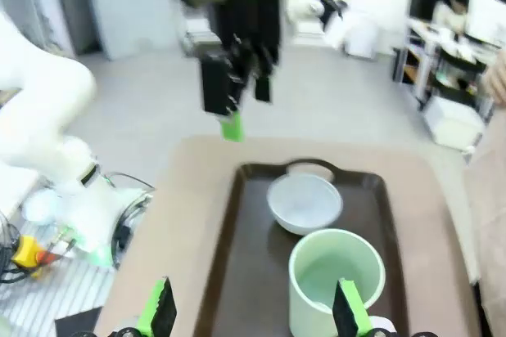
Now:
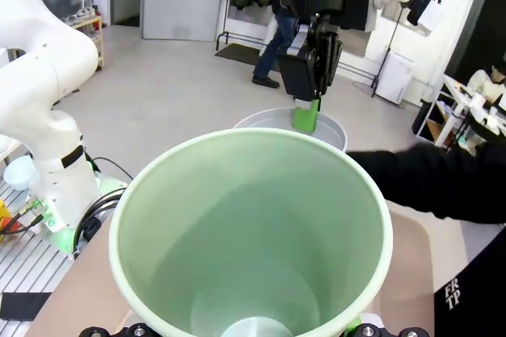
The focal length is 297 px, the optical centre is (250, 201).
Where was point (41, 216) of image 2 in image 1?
[73, 240]
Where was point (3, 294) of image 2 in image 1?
[56, 321]
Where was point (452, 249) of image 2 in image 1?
[459, 181]
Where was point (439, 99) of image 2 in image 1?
[409, 43]
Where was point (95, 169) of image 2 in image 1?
[111, 185]
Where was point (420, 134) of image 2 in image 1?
[402, 80]
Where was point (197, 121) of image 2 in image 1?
[186, 123]
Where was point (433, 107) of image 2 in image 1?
[406, 52]
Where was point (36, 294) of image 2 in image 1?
[87, 312]
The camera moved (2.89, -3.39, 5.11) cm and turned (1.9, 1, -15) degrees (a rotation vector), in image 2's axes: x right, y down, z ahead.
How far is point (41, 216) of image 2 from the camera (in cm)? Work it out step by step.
Match in image 1: (73, 240)
Lens distortion: too large to triangulate
Depth by eye ≈ 54.2 cm
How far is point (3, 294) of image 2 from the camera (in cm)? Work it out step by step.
Match in image 1: (56, 321)
Lens distortion: too large to triangulate
Depth by eye ≈ 43.8 cm
